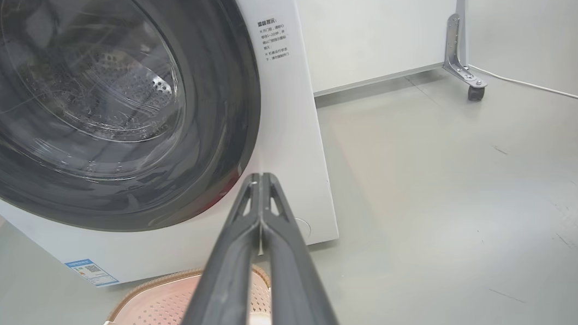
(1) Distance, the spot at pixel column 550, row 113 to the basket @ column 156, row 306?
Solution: 108.1 centimetres
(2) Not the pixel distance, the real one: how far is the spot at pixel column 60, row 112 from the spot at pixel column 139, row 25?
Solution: 20.2 centimetres
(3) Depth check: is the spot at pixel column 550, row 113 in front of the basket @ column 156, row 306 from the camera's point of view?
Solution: nope
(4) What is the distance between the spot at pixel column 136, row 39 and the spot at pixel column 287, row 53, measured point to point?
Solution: 20.1 centimetres
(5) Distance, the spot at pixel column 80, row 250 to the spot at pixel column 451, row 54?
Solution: 122.0 centimetres
